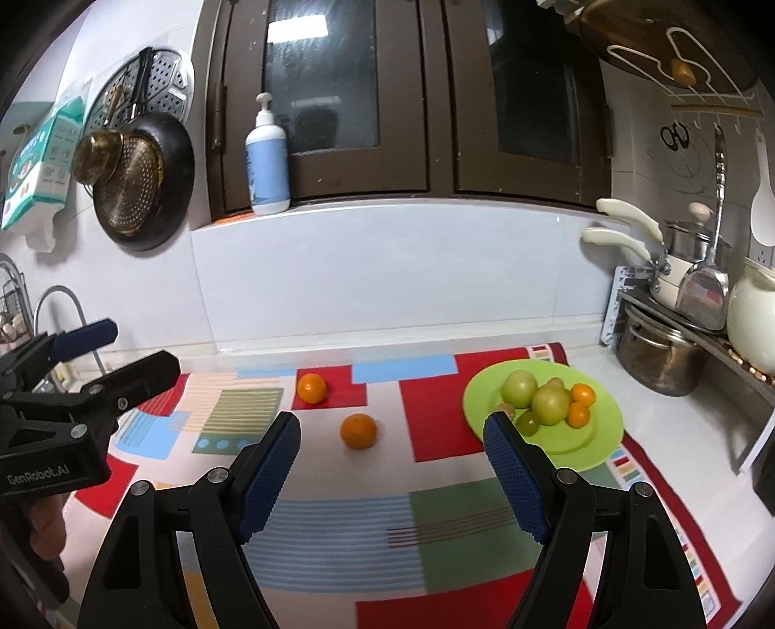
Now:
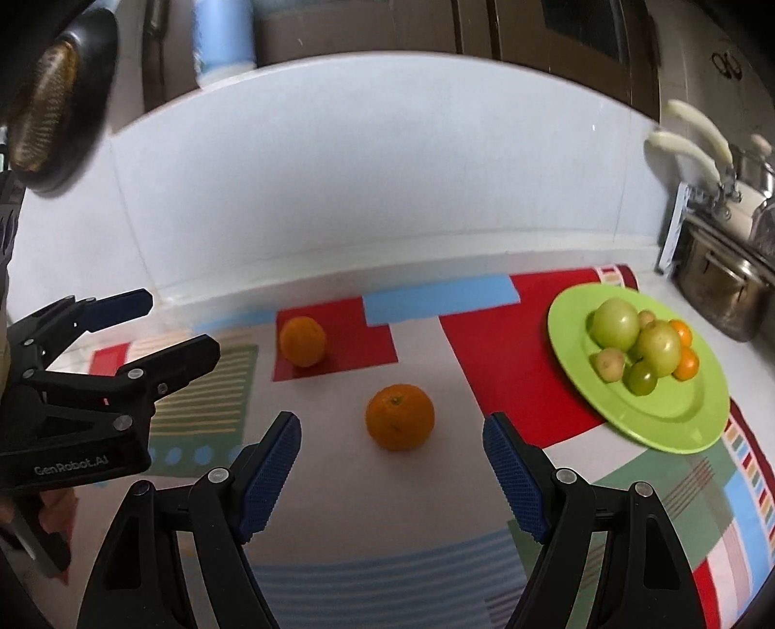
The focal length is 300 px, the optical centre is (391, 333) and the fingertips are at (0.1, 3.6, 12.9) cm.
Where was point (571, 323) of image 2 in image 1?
[489, 387]
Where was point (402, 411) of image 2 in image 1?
[357, 425]
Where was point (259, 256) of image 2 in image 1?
[289, 331]
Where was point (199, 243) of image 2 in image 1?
[250, 317]
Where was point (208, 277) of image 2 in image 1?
[254, 340]
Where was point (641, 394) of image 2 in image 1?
[526, 435]
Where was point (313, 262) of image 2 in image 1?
[323, 340]
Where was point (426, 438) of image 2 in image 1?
[371, 443]
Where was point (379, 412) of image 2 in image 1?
[346, 425]
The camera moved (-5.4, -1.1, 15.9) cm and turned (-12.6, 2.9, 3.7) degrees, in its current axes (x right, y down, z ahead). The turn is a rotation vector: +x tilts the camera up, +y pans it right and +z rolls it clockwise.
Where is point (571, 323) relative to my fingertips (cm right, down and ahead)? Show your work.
Same point in image 1: (489, 387)
Lens distortion: too large to triangulate
Estimated depth ≈ 24.0 cm
Right of the camera ≈ 16.6 cm
Down from the camera ≈ -0.9 cm
Offset = (right, down, depth) - fingertips = (16.6, -0.9, 24.0) - (0.1, 3.6, 12.9) = (16.5, -4.5, 11.1) cm
Would closing now pinch that exact spot? no
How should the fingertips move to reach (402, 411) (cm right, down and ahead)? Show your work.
Same point in image 1: (357, 425)
Lens distortion: small
Corrected for the turn = (357, 425) rotated by (12.6, -2.9, -3.7) degrees = (347, 359)
Shift in x = 347 - 402 = -55 px
Pixels from centre = 347 - 391 = -44 px
Depth = (focal length × move right - pixels from centre × move ahead) / shift = (300 × (-5.4) - (-44) × 15.9) / (-55) = (-1620 - (-699.6)) / (-55) = -920.4 / (-55) = 16.7 cm
Right of the camera ≈ 0.6 cm
Down from the camera ≈ 4.5 cm
Offset = (right, down, depth) - fingertips = (0.6, 4.5, 16.7) - (0.1, 3.6, 12.9) = (0.5, 0.9, 3.8) cm
Would closing now pinch that exact spot? no
